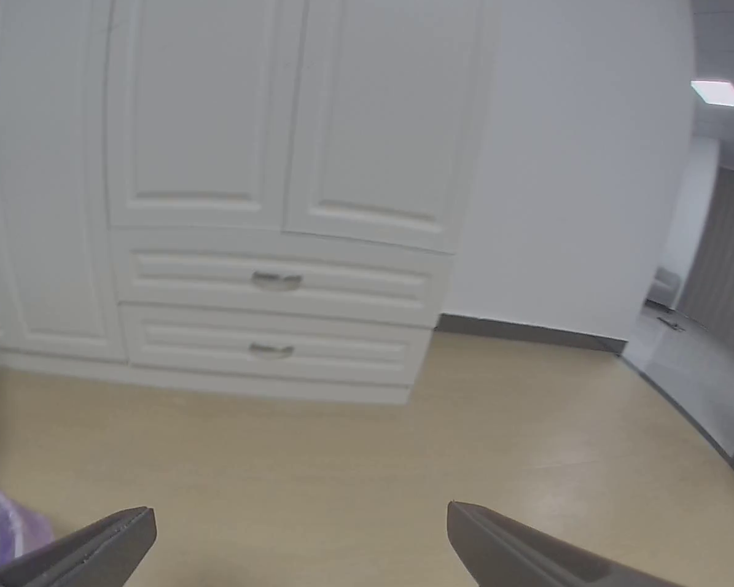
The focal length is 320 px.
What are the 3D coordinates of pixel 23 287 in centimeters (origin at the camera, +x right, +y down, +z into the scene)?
(-88.5, -6.5, 54.1)

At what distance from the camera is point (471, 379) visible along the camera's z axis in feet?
3.756

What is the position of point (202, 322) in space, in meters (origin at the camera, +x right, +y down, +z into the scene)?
(-0.390, 0.061, 0.694)

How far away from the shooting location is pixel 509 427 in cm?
91.8

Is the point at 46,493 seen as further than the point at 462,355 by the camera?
No

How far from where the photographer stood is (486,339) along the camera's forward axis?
1554 millimetres

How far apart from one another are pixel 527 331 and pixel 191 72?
1.697 meters

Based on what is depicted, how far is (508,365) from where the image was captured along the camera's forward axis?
1325 millimetres

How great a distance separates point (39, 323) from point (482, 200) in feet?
5.257

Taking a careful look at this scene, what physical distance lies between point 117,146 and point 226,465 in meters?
0.731

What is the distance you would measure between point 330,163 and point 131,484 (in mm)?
775

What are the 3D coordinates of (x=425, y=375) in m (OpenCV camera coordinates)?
(0.211, 0.280, 1.106)

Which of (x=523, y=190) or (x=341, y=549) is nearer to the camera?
(x=341, y=549)

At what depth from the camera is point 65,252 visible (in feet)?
1.814

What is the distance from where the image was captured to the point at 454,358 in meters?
1.279

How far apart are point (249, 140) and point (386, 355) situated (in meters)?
0.589

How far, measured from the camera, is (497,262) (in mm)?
1430

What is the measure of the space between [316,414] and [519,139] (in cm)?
130.4

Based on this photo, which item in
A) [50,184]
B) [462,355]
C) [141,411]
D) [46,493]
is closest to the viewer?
[46,493]

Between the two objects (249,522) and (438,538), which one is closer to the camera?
(249,522)

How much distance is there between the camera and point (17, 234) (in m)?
0.499

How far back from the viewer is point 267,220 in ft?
2.129

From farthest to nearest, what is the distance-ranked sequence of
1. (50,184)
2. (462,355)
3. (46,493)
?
1. (462,355)
2. (50,184)
3. (46,493)
